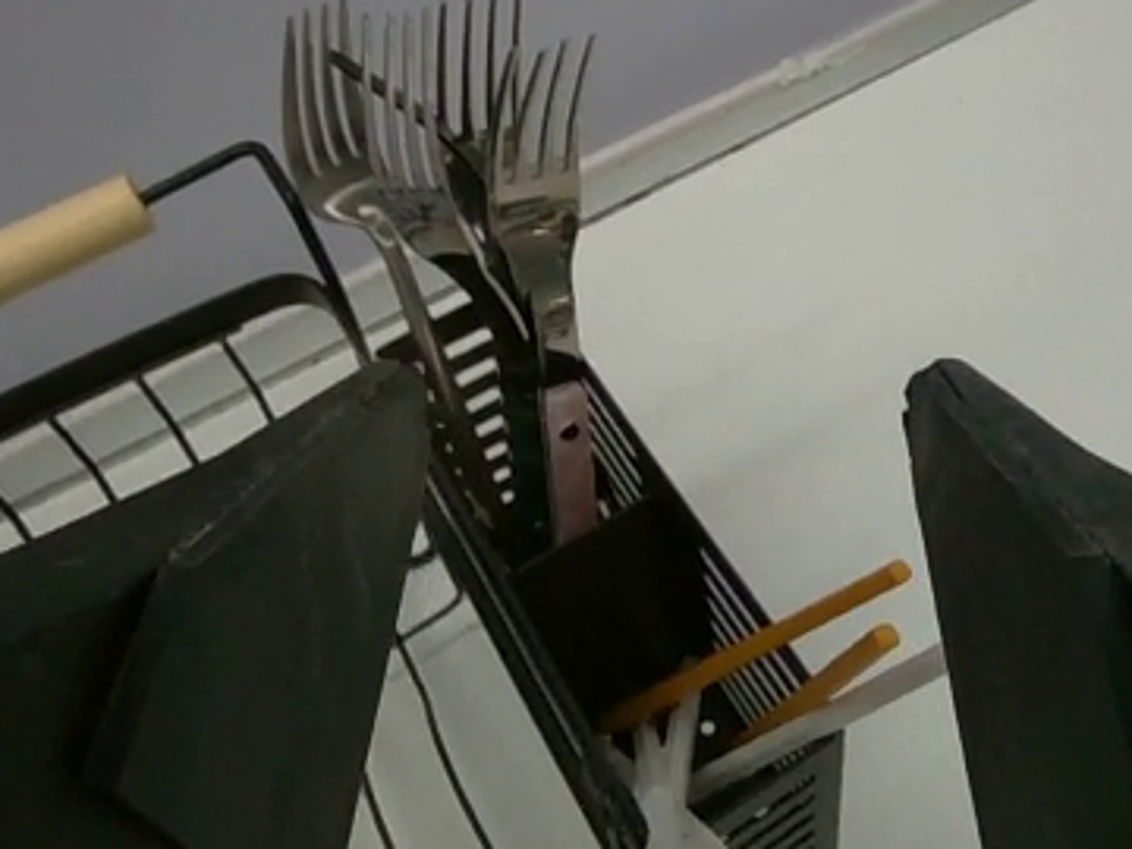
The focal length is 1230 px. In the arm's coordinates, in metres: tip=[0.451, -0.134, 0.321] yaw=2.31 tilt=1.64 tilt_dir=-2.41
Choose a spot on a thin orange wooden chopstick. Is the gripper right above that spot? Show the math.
Thin orange wooden chopstick: pixel (837, 605)
Where the gripper would land: (769, 796)
Gap right in the picture ≈ 0.018 m
Gap up in the picture ≈ 0.027 m
Picture right, in the arm's axes = (cos(yaw), sin(yaw)) = (cos(2.31), sin(2.31)) = (-0.674, 0.739)
Picture up, in the arm's axes = (-sin(yaw), cos(yaw)) = (-0.739, -0.674)
Move = gap right × picture right + gap up × picture up = 0.018 × (-0.674, 0.739) + 0.027 × (-0.739, -0.674) = (-0.032, -0.005) m
Target = tip + move = (0.451, -0.134) + (-0.032, -0.005) = (0.419, -0.139) m
Length of the move = √((-0.032)² + (-0.005)²) = 0.032 m
Lined up (within 0.02 m)? 0.032 ≥ 0.02, so no
